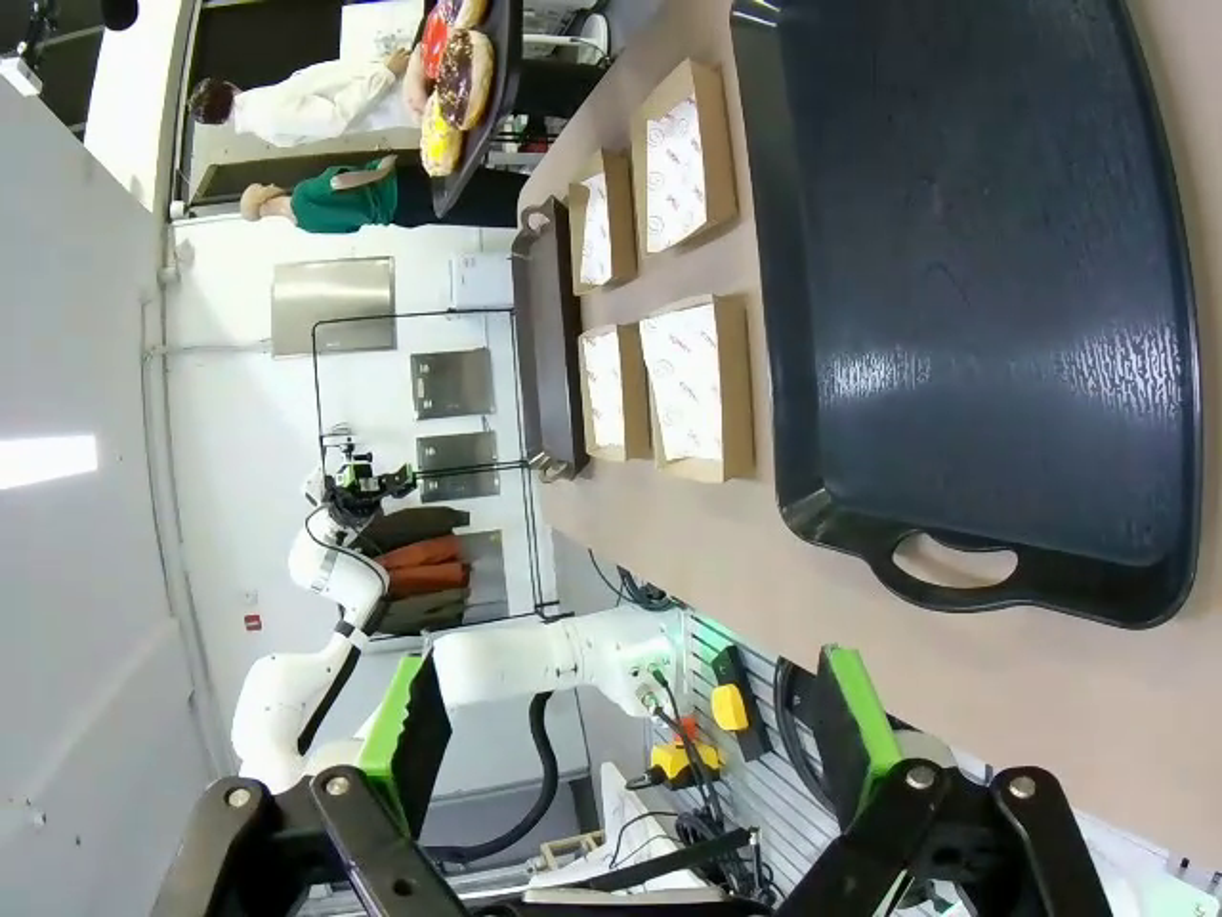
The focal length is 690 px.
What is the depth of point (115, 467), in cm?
269.9
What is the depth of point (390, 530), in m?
3.82
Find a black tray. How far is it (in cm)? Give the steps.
Pixel: (545, 304)
Opposite edges: (539, 208), (559, 476)
Size in pixels = sqrt((559 - 539)^2 + (476 - 208)^2) = 269 px
Physical size: about 39.3 cm
Depth = focal length * physical size / size in pixels = 690 * 39.3 / 269 = 100.8 cm
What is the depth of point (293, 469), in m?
3.66
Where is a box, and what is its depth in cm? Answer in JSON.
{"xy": [680, 132], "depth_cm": 54.1}
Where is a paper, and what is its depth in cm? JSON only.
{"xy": [676, 211], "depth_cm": 56.8}
